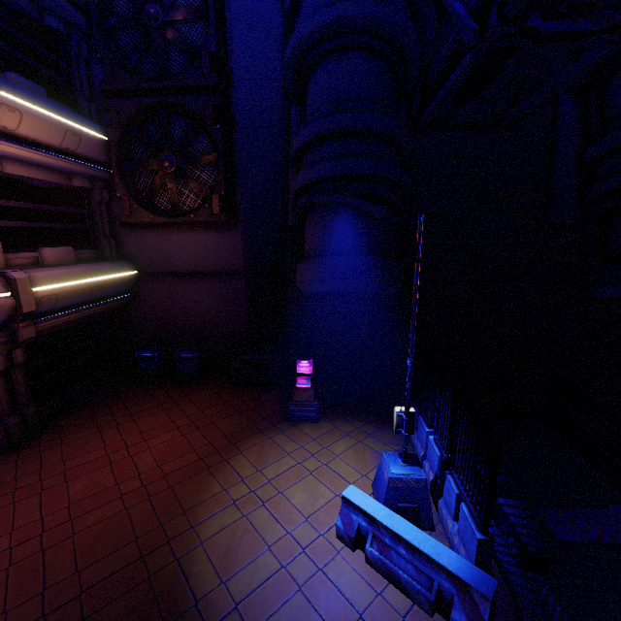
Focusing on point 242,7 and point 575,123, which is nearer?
point 575,123

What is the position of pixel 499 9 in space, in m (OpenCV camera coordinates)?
(2.64, -4.21, 4.34)

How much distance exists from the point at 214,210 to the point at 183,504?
8703 millimetres

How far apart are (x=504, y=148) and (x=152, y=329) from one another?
1393 cm

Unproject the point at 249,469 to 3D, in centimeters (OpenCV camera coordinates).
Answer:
(-147, 385, 753)

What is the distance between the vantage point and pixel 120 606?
4.73 m

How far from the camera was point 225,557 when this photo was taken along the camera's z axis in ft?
17.9

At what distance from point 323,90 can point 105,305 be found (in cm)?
999

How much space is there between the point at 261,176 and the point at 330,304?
614 cm

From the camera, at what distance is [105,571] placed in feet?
17.2

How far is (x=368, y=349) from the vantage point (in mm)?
9875

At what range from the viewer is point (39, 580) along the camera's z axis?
5.10m

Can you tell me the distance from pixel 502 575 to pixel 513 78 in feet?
30.1

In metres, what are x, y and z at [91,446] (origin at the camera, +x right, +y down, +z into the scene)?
(-5.91, 3.68, 8.39)

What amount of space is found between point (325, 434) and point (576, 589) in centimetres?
553

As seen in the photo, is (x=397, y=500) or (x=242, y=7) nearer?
(x=397, y=500)

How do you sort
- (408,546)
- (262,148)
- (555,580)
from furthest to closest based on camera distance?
(262,148)
(555,580)
(408,546)

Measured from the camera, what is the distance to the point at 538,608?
182 inches

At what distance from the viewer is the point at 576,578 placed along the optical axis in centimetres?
516

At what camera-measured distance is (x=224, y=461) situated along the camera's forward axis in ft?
25.6

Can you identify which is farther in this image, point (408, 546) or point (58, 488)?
point (58, 488)

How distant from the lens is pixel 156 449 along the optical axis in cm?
825

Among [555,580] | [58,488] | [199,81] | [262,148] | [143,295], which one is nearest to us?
[555,580]
